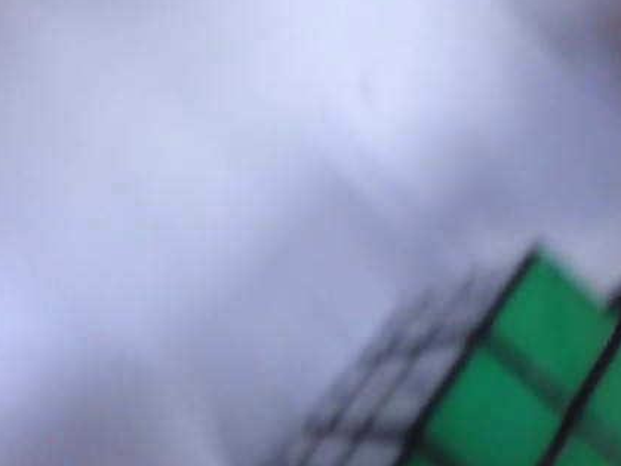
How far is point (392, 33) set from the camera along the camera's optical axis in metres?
0.17

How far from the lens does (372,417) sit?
0.352 feet

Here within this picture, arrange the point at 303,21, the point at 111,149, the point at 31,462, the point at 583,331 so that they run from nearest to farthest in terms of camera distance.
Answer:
the point at 583,331, the point at 31,462, the point at 111,149, the point at 303,21

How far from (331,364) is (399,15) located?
0.09m

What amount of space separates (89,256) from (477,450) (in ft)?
0.28

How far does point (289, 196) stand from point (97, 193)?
4.1 cm

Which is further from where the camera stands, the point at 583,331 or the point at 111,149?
the point at 111,149

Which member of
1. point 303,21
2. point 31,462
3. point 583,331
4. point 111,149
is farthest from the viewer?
point 303,21

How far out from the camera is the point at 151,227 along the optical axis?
0.468 feet

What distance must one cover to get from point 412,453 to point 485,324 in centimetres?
2.1

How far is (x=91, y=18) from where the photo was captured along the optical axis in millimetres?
151

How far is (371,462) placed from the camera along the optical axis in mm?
93

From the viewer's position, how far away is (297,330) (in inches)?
5.75

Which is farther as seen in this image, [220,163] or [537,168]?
[537,168]

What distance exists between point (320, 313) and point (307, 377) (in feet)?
0.05

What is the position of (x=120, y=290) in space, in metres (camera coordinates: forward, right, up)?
(0.137, -0.038, -0.012)

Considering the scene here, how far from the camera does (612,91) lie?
0.632 feet

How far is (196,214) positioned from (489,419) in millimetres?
80

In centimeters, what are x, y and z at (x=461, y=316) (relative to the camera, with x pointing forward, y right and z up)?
(10.6, 2.4, -1.3)

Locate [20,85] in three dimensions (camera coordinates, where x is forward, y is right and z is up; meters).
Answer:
(0.142, -0.059, 0.030)

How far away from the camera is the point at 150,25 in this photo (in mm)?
155

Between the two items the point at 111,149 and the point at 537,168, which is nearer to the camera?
the point at 111,149

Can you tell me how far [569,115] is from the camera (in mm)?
185
